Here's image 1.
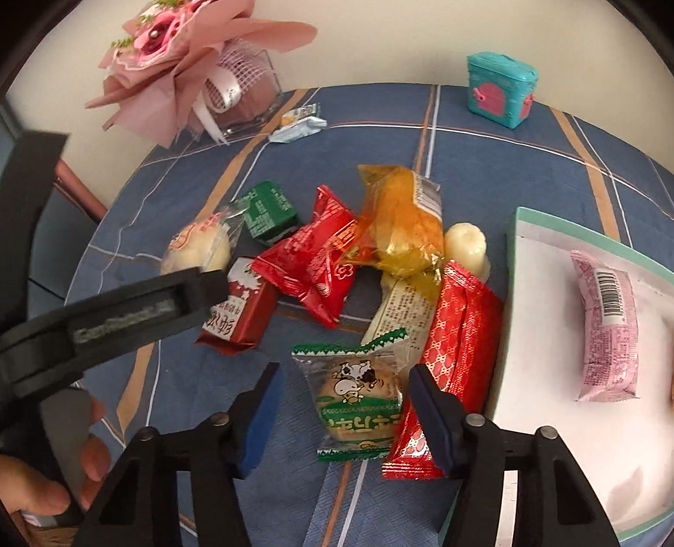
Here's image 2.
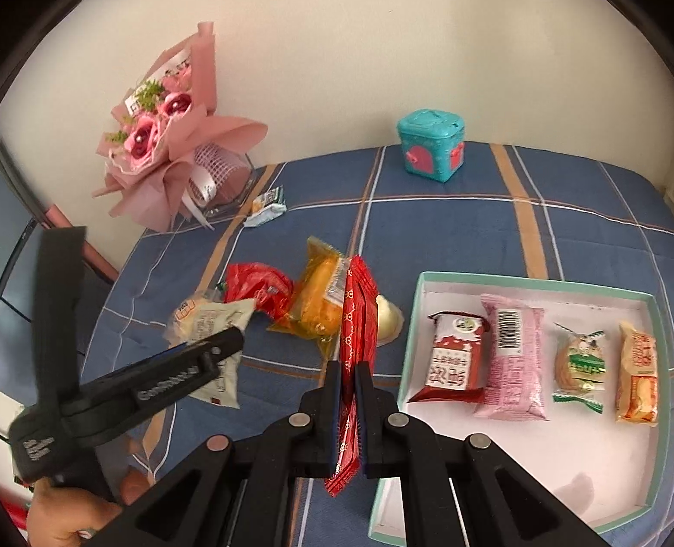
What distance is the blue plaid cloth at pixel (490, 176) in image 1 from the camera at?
210 mm

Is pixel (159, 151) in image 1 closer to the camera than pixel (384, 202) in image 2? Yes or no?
No

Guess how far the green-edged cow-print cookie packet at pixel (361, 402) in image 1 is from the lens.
122 mm

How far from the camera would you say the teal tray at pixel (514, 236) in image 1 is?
152 mm

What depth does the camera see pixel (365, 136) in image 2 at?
440 mm

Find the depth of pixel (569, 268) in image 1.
151 mm

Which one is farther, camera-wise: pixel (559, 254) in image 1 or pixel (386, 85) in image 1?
Pixel (386, 85) in image 1

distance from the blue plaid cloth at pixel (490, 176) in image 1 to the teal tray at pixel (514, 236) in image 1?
91 mm

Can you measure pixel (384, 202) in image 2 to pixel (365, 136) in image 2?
185 mm

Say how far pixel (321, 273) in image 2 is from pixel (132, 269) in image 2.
551 mm

